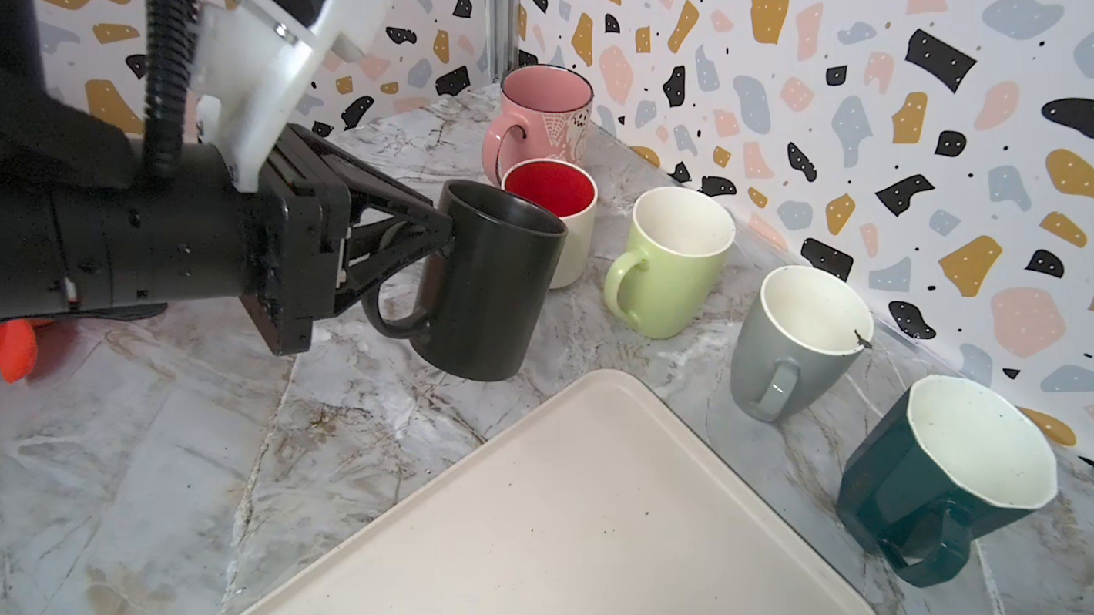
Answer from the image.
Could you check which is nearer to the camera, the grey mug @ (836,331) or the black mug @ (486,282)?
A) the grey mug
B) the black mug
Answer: B
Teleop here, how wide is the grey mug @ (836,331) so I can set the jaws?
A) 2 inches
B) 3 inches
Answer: B
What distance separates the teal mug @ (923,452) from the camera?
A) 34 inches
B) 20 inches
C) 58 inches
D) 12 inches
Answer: D
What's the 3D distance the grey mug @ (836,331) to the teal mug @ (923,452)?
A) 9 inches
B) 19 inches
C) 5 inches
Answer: C
